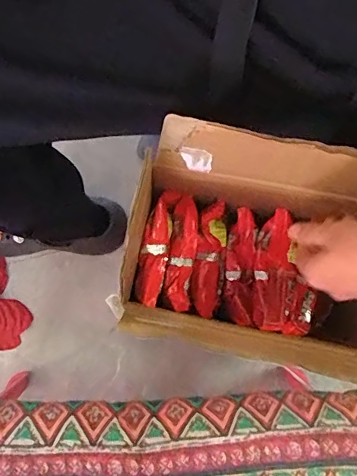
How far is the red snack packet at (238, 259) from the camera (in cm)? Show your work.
Opposite edges: (240, 206), (238, 324)
True span ≈ 14.5 cm
Apparent span = sqrt((240 - 238)^2 + (324 - 206)^2) = 118 px
Focal length ≈ 470 px
Distance = focal length * true span / apparent span = 470 * 14.5 / 118 = 57.8 cm
